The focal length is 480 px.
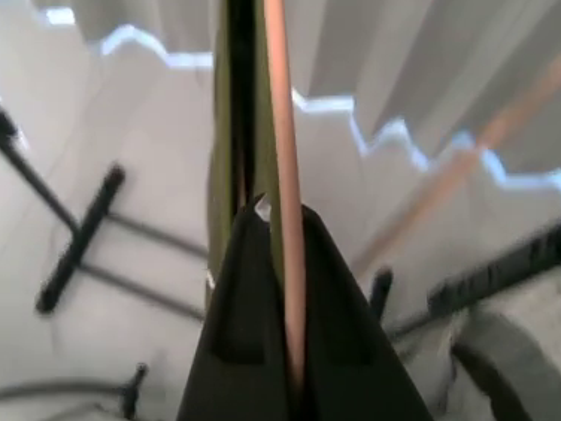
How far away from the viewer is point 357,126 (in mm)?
1331

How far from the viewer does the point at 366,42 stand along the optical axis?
1.12 m

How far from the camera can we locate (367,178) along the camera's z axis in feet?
4.23

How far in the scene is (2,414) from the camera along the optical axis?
0.98m

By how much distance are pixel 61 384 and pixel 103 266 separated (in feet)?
0.93

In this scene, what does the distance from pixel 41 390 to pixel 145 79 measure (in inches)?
33.38

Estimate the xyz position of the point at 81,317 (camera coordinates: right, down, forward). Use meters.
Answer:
(-0.466, 0.249, 1.084)

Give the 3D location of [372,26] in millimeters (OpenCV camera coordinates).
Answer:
(194, -396, 1072)

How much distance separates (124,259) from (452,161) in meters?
0.88

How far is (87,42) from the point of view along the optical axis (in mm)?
1340

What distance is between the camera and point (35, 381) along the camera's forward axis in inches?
40.05

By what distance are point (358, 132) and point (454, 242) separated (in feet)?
1.23

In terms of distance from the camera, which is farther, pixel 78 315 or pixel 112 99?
pixel 112 99

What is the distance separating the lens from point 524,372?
2.990ft

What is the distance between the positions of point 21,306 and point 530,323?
1.05 m

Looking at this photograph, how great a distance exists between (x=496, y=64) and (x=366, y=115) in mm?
340

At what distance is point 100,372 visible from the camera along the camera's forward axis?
3.423 feet

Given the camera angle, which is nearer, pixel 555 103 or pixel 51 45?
pixel 555 103

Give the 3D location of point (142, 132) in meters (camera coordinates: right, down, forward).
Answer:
(-0.373, -0.212, 1.281)

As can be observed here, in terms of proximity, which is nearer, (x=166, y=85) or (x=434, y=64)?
(x=434, y=64)

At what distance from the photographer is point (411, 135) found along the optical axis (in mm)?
1306
